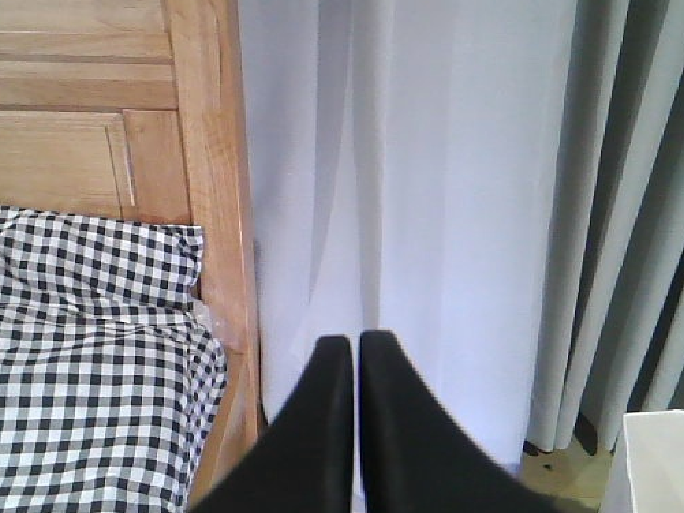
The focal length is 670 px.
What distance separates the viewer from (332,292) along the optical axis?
95.8cm

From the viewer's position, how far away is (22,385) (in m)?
0.653

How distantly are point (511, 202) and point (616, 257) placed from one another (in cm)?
26.3

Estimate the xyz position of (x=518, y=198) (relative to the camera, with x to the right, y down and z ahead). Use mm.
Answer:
(230, -76, 877)

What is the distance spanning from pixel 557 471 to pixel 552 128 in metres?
0.715

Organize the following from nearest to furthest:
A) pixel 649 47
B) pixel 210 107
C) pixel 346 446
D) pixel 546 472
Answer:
pixel 346 446
pixel 210 107
pixel 649 47
pixel 546 472

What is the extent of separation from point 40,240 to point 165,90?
229mm

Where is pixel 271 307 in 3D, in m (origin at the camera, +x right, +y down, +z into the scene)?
(-0.100, 0.072, 0.963)

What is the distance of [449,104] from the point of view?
0.838 m

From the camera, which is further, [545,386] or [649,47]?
[545,386]

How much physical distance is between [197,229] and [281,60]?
0.786ft

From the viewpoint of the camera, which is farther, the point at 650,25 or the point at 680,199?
the point at 680,199

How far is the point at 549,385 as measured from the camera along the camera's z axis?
1170mm

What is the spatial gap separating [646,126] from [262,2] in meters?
0.544

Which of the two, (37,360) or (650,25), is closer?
(37,360)

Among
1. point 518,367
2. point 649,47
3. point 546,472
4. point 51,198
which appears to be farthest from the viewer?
point 546,472

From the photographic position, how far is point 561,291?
1064 millimetres

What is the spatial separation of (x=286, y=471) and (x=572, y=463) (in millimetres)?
1331

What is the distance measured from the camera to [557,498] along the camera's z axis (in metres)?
1.225

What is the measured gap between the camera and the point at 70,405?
0.645 meters

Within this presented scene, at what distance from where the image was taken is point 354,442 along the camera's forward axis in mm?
101

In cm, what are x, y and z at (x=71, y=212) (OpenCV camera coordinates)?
(-32.6, -5.4, 82.1)

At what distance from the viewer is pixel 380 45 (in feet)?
2.471
